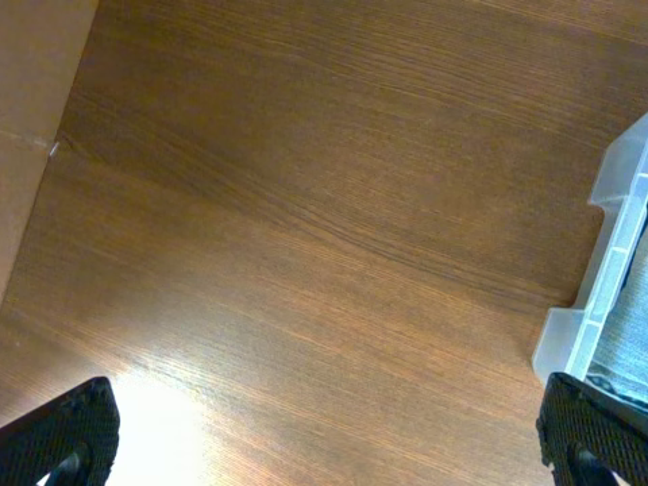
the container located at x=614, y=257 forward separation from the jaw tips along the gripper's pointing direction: 0.194 metres
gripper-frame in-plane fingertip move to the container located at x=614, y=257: right by 0.192 metres, down by 0.067 metres
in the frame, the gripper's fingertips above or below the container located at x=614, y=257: below
